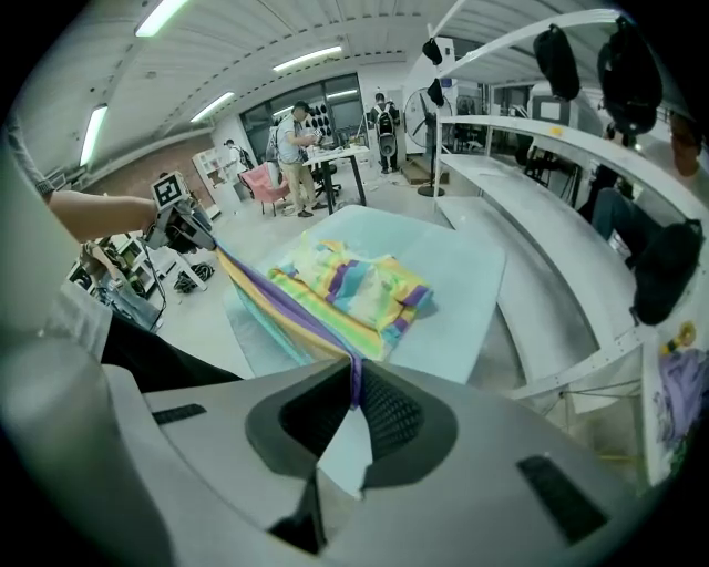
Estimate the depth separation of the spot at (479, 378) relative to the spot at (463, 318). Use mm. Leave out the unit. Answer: 408
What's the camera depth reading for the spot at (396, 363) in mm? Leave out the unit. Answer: 247
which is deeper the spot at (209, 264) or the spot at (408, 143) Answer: spot at (408, 143)
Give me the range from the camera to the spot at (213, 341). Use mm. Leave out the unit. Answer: 1123
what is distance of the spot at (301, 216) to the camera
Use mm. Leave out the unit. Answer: 2345
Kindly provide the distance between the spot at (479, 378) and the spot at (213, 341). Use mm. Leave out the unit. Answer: 1901
